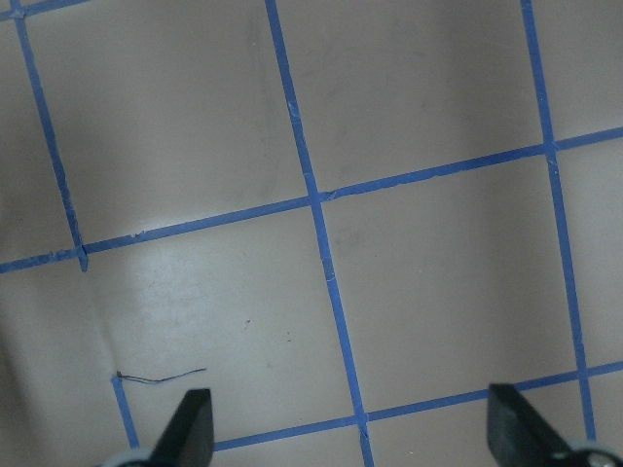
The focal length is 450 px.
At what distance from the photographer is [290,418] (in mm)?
484

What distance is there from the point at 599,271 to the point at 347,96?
31.4 cm

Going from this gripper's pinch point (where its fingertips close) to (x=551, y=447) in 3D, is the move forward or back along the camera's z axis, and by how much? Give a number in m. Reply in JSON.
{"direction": "back", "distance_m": 0.050}

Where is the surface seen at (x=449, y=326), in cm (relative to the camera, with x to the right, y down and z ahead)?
(13.8, 10.0, 47.0)

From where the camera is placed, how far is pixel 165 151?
0.45 meters

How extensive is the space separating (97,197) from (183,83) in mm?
144

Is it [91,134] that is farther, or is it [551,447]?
[91,134]

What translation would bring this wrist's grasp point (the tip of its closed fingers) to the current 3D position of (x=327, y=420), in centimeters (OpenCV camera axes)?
(0.0, 14.5, 32.5)

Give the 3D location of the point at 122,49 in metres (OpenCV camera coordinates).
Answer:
(-0.191, -0.177, 0.439)

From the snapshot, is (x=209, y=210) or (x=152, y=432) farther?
(x=152, y=432)

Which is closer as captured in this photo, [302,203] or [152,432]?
[302,203]

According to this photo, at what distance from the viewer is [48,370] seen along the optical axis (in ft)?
1.57

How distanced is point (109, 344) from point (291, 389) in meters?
0.20

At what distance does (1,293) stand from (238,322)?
0.822 ft

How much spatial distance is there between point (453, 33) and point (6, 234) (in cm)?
49.3

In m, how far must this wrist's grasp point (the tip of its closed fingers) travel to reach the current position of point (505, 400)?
0.05

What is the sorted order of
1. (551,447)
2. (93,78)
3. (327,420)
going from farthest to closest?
(327,420)
(93,78)
(551,447)

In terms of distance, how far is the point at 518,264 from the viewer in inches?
18.15

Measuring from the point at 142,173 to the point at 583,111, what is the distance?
0.44 m

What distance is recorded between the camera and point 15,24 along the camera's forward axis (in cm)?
43.6

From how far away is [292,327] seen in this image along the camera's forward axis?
0.47 m

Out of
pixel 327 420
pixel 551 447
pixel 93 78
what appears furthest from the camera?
pixel 327 420

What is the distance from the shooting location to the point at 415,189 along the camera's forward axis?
0.45 m

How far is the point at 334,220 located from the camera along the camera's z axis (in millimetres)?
458

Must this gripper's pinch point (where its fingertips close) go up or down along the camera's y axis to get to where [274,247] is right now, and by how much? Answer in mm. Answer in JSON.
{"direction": "up", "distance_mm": 43}

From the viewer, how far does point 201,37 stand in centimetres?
43.7

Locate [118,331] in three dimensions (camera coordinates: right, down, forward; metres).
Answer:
(-0.210, 0.106, 0.474)
